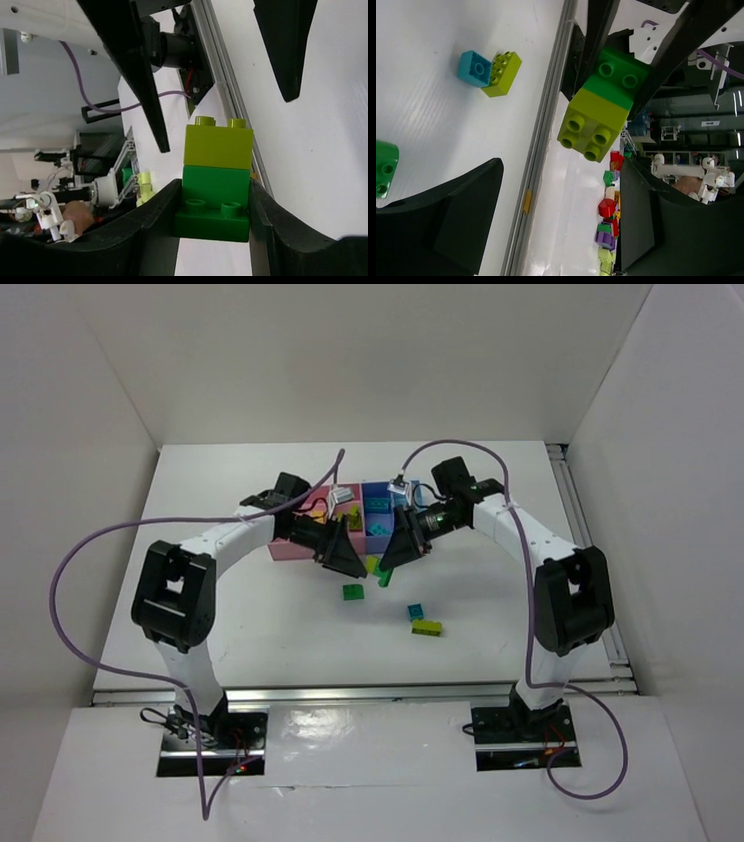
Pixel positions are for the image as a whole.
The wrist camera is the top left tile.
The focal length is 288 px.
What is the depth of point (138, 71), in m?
0.130
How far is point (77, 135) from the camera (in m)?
2.873
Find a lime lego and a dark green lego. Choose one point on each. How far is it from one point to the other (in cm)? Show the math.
Lime lego: pixel (218, 144), depth: about 13.2 cm
Dark green lego: pixel (212, 204), depth: about 13.0 cm
Gap in the image plane: about 2.7 cm
Depth gap = 13.2 - 13.0 = 0.2 cm
Distance = sqrt(gap in the image plane^2 + depth gap^2) = sqrt(2.7^2 + 0.2^2) = 2.7 cm
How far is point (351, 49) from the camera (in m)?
0.282
